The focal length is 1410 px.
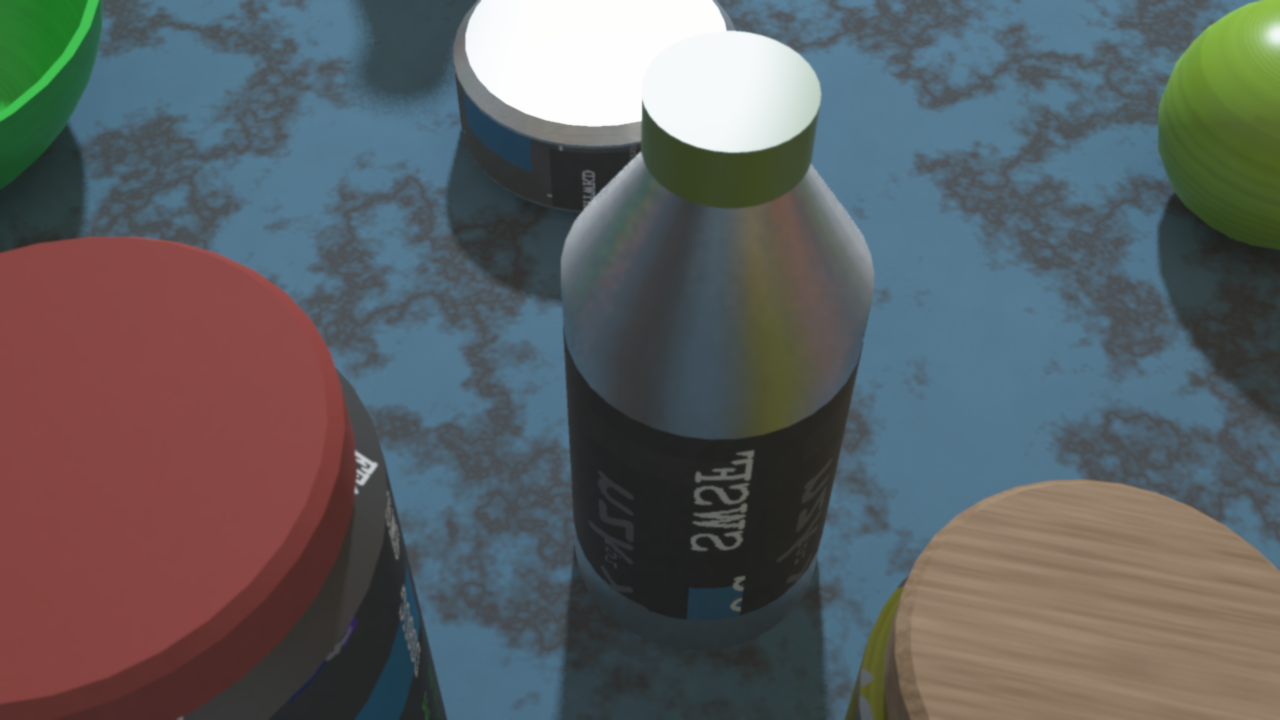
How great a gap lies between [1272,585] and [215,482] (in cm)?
15.3

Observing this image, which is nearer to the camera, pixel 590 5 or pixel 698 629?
pixel 698 629

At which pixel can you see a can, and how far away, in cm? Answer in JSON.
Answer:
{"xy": [563, 87], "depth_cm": 40.1}

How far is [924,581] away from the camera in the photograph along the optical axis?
0.692 ft

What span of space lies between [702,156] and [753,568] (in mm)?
111

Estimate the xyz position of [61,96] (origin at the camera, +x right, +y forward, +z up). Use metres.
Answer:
(-0.160, 0.388, 0.073)

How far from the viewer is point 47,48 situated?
17.42 inches

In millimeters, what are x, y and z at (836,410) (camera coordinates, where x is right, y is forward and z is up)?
(39, 276, -10)

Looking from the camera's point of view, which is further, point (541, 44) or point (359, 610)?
point (541, 44)

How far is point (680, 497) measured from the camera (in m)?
0.281

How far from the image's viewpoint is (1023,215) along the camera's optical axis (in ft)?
1.380

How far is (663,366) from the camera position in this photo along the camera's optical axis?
0.827 feet

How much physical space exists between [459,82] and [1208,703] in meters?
0.281

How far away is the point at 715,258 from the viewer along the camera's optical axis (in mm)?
243

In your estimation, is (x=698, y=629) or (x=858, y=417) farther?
(x=858, y=417)

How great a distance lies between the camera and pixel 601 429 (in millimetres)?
278

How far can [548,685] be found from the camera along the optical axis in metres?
0.327

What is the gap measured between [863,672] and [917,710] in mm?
24
